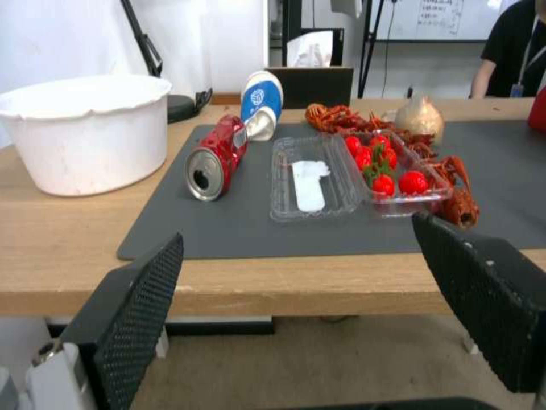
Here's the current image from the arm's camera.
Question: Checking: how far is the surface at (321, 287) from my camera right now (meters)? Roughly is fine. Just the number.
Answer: 0.24

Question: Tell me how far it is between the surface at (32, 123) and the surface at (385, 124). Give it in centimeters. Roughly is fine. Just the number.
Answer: 54

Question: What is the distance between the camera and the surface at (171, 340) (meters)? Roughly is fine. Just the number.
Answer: 1.17

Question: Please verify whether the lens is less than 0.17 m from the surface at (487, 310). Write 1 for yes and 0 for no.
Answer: 1

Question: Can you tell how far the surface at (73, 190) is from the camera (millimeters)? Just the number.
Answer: 372

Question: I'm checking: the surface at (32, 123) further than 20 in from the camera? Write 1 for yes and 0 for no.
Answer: 0

